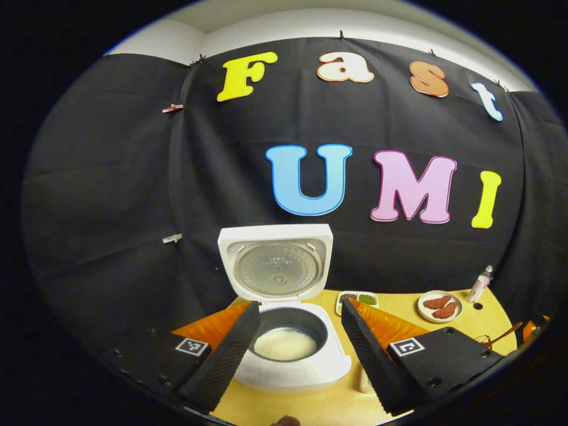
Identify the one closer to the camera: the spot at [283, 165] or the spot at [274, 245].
spot at [274, 245]
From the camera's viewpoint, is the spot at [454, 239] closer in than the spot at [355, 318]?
No
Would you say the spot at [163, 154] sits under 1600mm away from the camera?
Yes
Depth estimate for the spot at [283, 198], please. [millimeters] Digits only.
759
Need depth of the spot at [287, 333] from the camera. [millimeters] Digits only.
442
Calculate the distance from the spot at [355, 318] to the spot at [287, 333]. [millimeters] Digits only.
462
